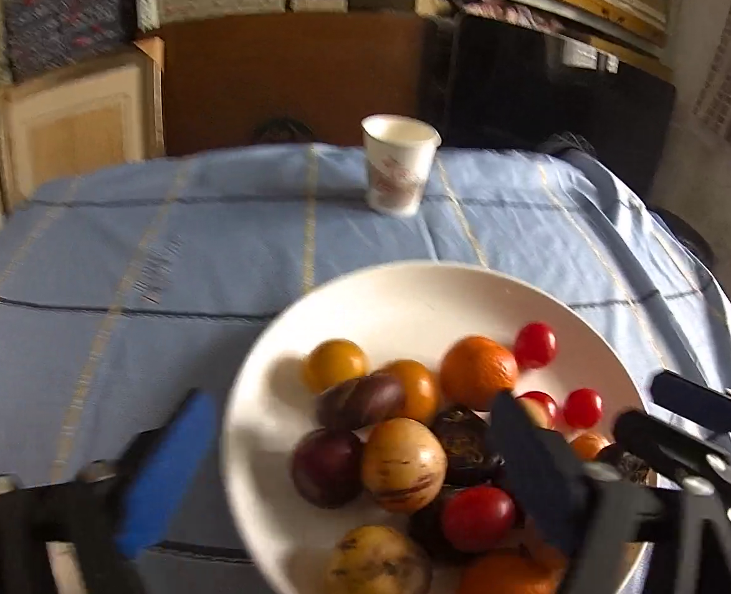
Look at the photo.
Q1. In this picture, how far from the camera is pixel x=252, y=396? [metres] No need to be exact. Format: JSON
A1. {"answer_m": 0.19}

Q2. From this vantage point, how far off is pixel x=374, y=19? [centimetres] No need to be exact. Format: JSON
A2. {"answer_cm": 90}

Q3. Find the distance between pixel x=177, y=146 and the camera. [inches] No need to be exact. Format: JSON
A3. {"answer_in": 41}

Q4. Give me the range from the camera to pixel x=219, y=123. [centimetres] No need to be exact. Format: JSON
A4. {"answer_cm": 103}

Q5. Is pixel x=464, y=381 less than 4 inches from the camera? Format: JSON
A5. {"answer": false}

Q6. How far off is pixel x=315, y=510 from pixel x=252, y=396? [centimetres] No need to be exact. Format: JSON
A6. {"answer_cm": 7}

